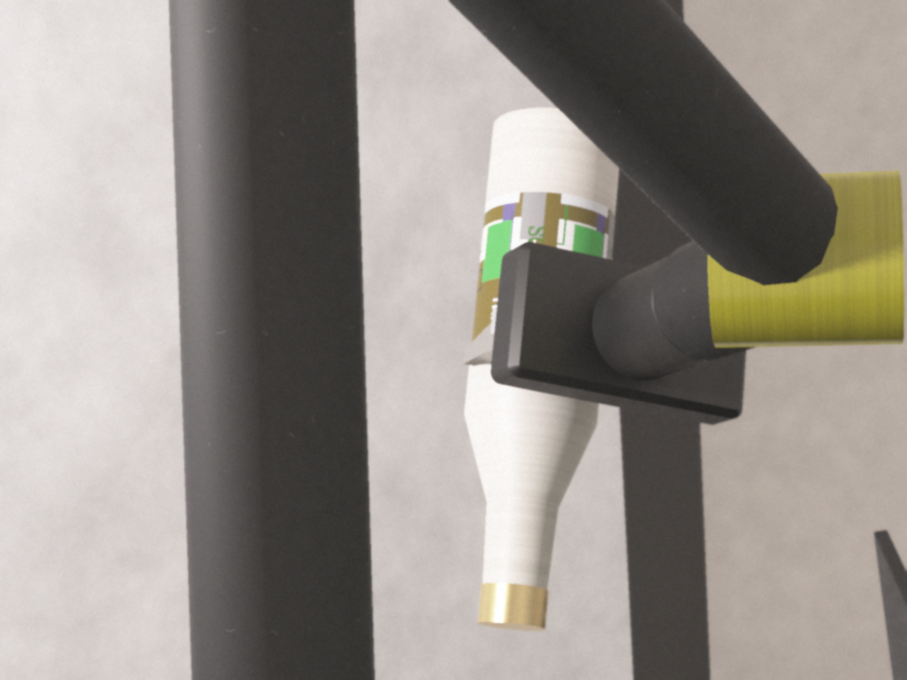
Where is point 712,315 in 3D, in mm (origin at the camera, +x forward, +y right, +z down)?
(633, 87, -8)

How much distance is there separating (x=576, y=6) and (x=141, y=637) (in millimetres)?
903

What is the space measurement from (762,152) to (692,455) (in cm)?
255.1

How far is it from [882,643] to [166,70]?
7.420 feet

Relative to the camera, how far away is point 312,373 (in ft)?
1.46

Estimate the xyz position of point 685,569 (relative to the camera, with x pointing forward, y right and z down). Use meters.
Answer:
(3.140, 0.388, 0.384)

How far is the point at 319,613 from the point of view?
1.467 ft

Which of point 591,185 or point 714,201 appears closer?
point 714,201

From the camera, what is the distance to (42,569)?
1.28 m

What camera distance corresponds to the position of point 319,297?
44.6 cm

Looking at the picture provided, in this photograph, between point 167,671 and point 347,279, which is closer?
point 347,279

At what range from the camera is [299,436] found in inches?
17.47

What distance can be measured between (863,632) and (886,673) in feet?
0.29

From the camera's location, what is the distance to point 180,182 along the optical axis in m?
0.45

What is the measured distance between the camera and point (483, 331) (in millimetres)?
811

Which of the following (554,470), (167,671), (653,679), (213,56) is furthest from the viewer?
(653,679)

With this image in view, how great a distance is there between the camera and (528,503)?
0.82 m
